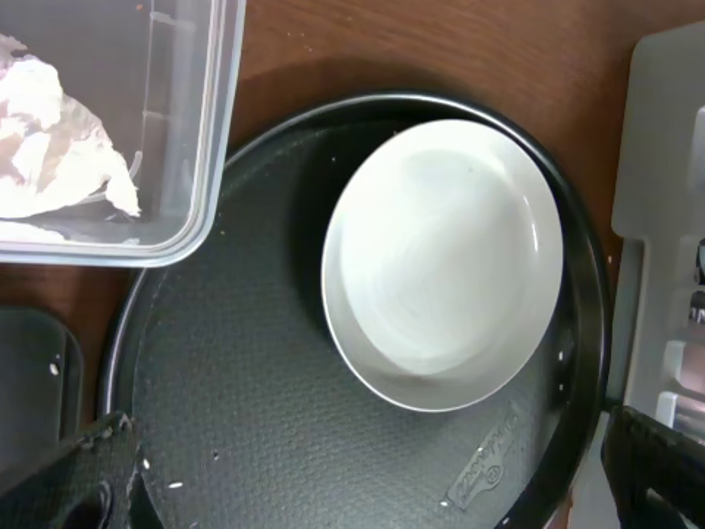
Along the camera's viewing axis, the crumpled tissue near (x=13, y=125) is 7 inches out.
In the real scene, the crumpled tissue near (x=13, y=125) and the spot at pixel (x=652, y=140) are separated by 16 inches, point to point.
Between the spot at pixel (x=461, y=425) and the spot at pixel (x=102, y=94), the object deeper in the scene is the spot at pixel (x=461, y=425).
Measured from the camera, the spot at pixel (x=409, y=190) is 12 inches away.
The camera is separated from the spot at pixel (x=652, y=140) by 15 inches.
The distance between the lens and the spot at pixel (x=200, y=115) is 6 inches.
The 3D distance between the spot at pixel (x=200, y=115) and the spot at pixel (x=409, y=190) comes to 7 inches.
